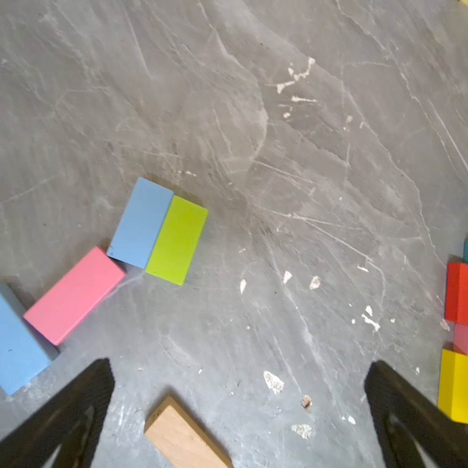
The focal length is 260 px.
Along the direction of approach, how far does the loose pink block at (74, 295) lie ahead of the tips?
[A] 13 cm
[B] 8 cm
[C] 5 cm
Answer:
[B] 8 cm
Along the direction of approach, how far does the green block at (177, 239) lie ahead of the tips?
[A] 12 cm
[B] 24 cm
Answer:
[A] 12 cm
Does the green block at (177, 239) lie on the left-hand or right-hand side of the gripper?
[A] left
[B] right
Answer:
[A] left
Give the horizontal offset in the image from the fingertips to the loose pink block at (74, 295).
[A] left by 11 cm
[B] right by 11 cm
Answer:
[A] left by 11 cm
